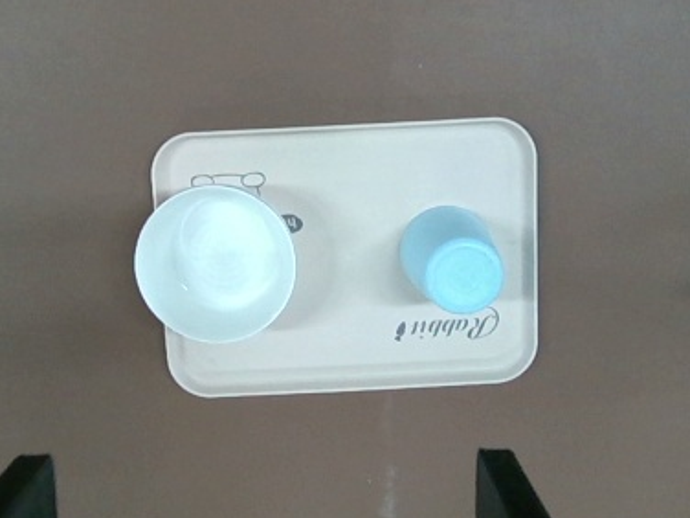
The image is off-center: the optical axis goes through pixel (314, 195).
What is the vector from the point where the gripper's fingertips close together to the light blue cup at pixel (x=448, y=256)? Camera axes: x right, y down, z forward. Unit: centimetres.
Answer:
(10.1, -2.1, 31.4)
